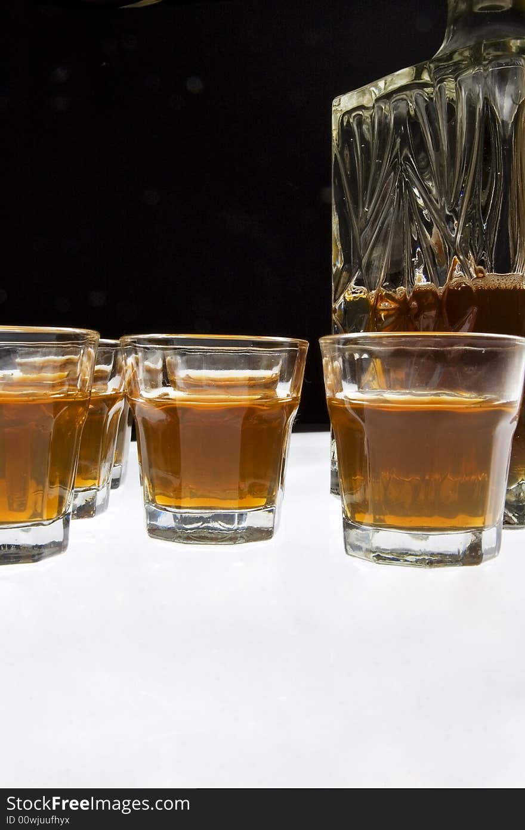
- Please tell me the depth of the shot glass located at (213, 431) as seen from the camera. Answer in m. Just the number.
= 0.329
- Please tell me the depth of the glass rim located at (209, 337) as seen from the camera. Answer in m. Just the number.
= 0.331
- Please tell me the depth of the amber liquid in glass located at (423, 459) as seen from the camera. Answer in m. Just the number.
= 0.309
